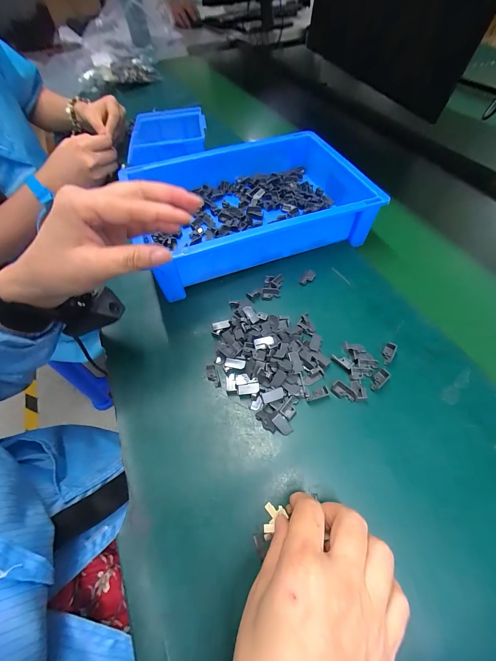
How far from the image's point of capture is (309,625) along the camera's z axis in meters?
0.124

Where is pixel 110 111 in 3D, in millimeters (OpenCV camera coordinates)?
(-261, -417, 497)

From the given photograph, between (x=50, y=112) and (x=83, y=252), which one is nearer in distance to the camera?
(x=83, y=252)

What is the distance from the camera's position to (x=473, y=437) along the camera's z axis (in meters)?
0.228

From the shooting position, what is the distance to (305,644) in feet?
0.396

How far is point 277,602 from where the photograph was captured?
133 millimetres

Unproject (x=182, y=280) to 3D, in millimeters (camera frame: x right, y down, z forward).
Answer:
(-78, -59, 310)

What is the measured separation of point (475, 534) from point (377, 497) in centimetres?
6.8

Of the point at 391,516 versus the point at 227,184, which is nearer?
the point at 391,516

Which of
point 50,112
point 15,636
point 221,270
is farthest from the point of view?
point 50,112

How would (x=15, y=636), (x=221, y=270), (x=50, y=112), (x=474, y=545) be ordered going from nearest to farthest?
(x=15, y=636) < (x=474, y=545) < (x=221, y=270) < (x=50, y=112)

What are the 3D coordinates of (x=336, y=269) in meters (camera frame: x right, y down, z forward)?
(0.115, -0.079, 0.338)

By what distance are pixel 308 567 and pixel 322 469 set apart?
0.096 m

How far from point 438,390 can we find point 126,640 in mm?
359

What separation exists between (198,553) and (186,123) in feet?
1.994

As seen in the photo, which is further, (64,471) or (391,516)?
(64,471)

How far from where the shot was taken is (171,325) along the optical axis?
1.154ft

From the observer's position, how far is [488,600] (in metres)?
0.178

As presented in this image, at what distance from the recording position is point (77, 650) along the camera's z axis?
0.208 m

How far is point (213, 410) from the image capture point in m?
0.257

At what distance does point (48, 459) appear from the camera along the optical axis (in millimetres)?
310

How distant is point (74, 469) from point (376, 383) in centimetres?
35.4

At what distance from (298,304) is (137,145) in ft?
1.212
